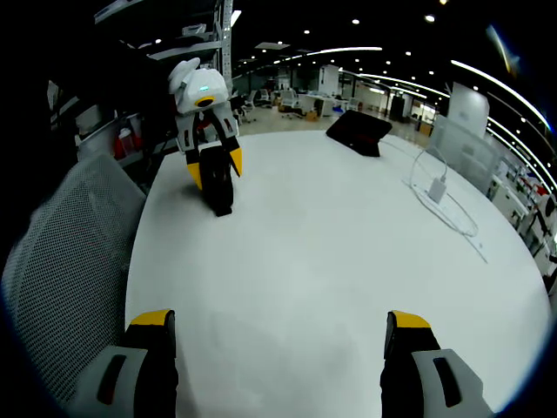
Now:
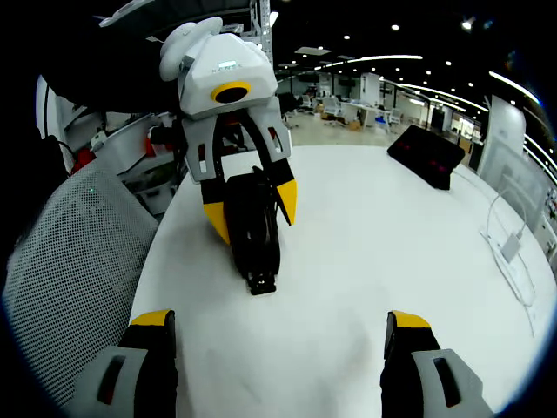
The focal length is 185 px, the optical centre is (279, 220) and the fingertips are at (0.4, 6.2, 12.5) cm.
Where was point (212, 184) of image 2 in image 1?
[192, 153]
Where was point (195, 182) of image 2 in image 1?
[182, 152]
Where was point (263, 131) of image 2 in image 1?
[221, 121]
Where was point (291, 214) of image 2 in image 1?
[239, 168]
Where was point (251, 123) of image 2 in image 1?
[214, 116]
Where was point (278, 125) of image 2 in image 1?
[229, 117]
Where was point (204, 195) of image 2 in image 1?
[187, 159]
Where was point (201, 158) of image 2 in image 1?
[186, 138]
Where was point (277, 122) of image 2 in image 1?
[229, 115]
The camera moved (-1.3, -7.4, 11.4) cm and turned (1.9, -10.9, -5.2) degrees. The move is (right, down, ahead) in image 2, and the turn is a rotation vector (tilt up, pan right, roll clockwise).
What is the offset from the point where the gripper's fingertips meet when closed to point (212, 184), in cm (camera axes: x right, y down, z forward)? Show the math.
In image 1: (192, 153)
Lens distortion: too large to triangulate
Depth by eye ≈ 16.6 cm
Right of the camera ≈ -6.4 cm
Down from the camera ≈ -3.5 cm
From the fingertips = (right, down, depth) - fingertips = (-6.4, -3.5, 16.6) - (0.4, 6.2, 12.5) = (-6.8, -9.7, 4.1) cm
If I closed now, would that point be between the fingertips? no
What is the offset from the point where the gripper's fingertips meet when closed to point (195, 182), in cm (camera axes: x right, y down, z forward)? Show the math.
In image 1: (182, 152)
Lens distortion: too large to triangulate
Depth by eye ≈ 16.2 cm
Right of the camera ≈ -8.1 cm
Down from the camera ≈ -3.7 cm
From the fingertips = (right, down, depth) - fingertips = (-8.1, -3.7, 16.2) - (0.4, 6.2, 12.5) = (-8.5, -9.9, 3.7) cm
If I closed now, would that point be between the fingertips? no
